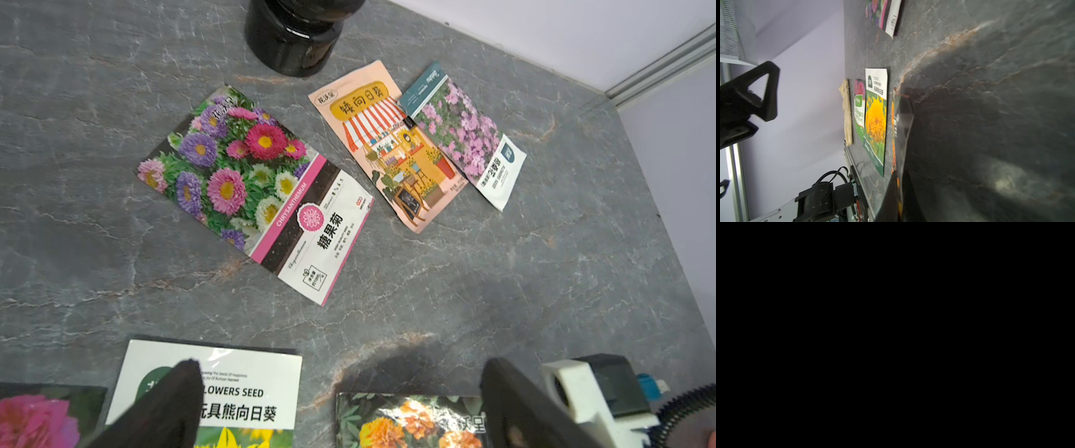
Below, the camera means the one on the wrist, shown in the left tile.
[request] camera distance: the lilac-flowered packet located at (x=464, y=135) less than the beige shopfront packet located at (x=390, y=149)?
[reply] no
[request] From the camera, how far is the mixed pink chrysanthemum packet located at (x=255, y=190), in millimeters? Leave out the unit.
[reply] 268
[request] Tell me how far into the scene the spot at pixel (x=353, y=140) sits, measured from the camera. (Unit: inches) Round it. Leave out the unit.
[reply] 13
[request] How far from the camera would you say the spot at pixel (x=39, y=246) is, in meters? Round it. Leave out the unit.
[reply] 0.19
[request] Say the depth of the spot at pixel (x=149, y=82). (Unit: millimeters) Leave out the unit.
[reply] 251
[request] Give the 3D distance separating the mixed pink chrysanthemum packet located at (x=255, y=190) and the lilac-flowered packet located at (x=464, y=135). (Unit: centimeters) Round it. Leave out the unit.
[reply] 27
